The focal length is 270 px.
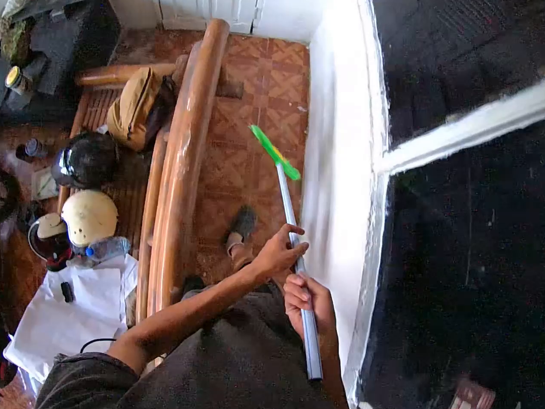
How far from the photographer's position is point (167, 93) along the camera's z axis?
959mm

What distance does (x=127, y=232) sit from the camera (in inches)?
42.12

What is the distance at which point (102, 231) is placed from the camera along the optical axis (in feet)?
2.907

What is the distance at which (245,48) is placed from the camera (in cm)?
147.5

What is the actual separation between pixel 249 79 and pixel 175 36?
592mm

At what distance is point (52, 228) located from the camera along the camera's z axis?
2.542 feet

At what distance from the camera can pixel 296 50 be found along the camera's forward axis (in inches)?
61.99

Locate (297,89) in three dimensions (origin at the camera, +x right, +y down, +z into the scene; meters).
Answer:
(0.164, -0.733, 1.566)

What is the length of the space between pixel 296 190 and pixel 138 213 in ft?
2.864

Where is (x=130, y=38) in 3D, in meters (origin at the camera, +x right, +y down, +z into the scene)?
(-0.902, -1.080, 1.281)

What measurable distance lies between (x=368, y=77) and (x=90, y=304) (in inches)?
60.76

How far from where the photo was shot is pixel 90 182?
36.68 inches

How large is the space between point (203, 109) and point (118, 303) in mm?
928

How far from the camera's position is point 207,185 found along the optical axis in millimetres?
1344

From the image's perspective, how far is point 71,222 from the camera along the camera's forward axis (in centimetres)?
82.4

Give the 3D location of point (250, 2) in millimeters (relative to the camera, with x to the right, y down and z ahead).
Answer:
(-114, -1198, 1231)

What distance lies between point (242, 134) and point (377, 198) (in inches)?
35.52
